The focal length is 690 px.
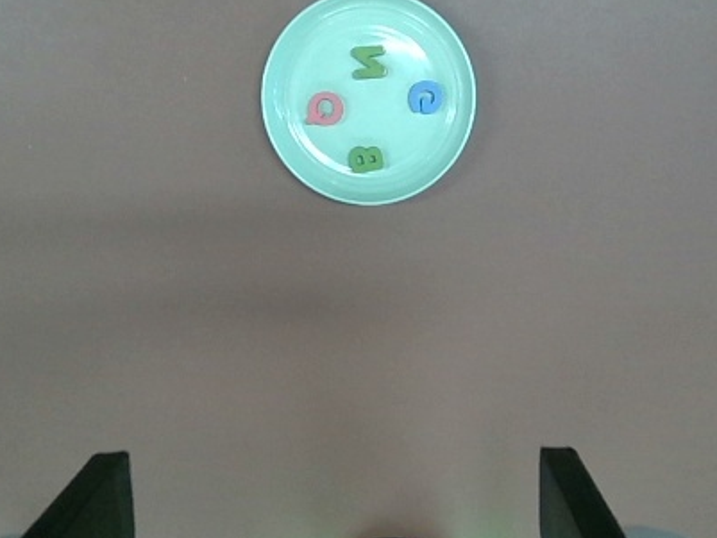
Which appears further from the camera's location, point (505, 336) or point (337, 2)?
point (505, 336)

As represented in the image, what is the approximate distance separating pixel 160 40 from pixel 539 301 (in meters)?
0.449

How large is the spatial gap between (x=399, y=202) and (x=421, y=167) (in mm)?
44

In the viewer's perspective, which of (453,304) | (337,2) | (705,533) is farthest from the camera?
(705,533)

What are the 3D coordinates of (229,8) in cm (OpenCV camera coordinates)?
(-12.1, -24.6, 63.8)

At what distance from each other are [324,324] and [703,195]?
39.4 cm

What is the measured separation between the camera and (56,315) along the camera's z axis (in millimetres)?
734

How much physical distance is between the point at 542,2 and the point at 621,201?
0.204 metres

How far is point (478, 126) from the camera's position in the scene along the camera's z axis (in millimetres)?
651

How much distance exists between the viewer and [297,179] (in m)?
0.677

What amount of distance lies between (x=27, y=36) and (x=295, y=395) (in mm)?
445

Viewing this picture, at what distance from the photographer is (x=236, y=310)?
0.718m

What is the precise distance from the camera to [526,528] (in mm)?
762

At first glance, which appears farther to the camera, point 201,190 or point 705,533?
point 705,533

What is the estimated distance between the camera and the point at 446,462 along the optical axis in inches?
29.40

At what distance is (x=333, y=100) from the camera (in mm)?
650

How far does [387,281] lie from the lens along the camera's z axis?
698 millimetres

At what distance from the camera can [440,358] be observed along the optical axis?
716 mm

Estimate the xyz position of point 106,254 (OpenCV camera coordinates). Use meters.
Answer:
(-0.256, -0.015, 0.711)

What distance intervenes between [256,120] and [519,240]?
0.925 ft

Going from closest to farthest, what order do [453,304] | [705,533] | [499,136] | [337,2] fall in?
1. [337,2]
2. [499,136]
3. [453,304]
4. [705,533]

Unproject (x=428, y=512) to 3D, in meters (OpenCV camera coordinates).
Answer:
(0.076, 0.260, 0.765)

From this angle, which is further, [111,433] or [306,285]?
[111,433]
